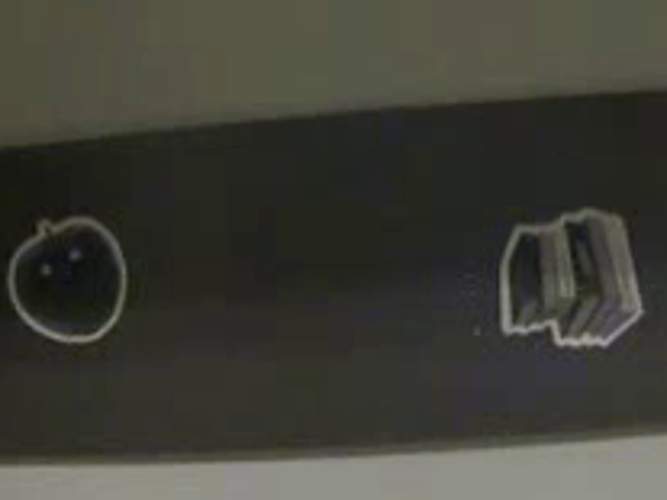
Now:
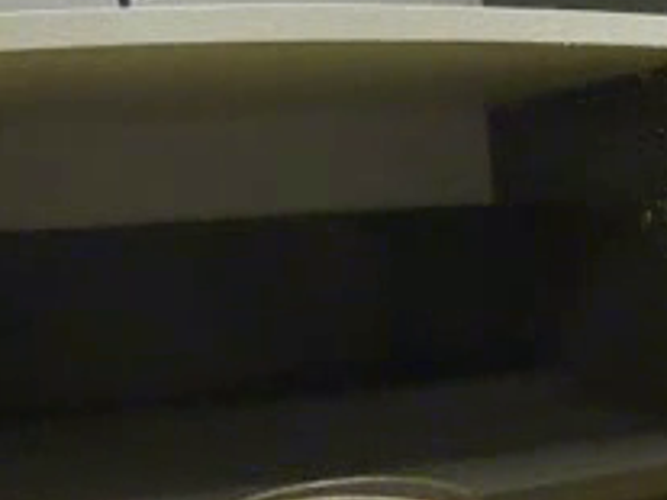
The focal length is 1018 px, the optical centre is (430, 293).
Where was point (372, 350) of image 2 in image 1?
out of view
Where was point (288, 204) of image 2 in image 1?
out of view
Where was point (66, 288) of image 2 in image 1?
out of view
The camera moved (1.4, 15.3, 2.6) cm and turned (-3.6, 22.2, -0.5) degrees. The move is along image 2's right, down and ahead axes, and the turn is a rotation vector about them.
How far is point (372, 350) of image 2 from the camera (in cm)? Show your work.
In image 1: out of view, so can't triangulate
Depth by eye ≈ 57.2 cm
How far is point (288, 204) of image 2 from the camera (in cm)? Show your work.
In image 1: out of view, so can't triangulate
Depth by eye ≈ 54.8 cm
